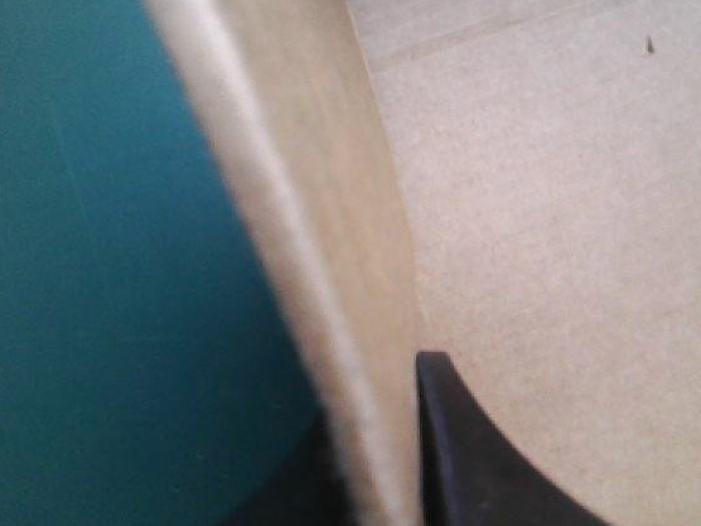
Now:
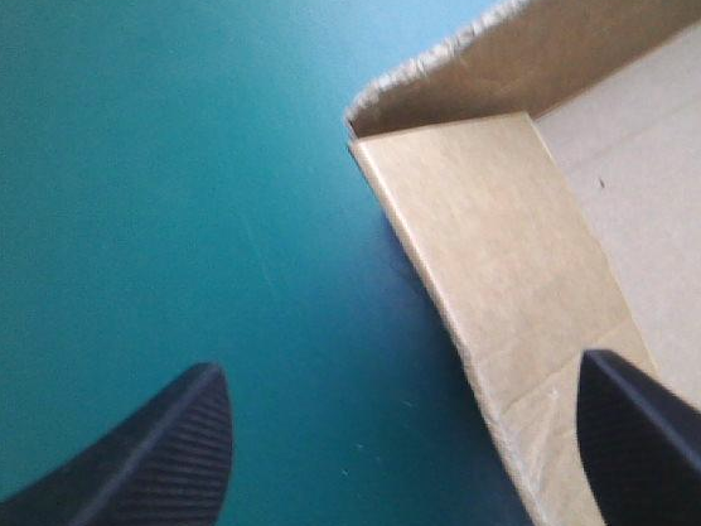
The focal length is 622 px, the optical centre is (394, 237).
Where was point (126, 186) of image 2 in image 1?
out of view
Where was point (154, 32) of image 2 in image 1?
out of view
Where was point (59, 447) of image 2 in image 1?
out of view
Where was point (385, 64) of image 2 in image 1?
out of view
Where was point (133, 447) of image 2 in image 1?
on the gripper
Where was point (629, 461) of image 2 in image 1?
on the gripper
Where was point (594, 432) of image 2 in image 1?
on the gripper
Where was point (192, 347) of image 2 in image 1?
out of view
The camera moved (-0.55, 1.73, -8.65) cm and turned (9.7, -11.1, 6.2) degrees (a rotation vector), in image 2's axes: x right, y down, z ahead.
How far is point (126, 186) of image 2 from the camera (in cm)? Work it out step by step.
Match in image 1: out of view, so can't triangulate
Depth: about 32.2 cm
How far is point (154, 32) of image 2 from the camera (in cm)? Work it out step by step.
Match in image 1: out of view, so can't triangulate
Depth: about 32.7 cm
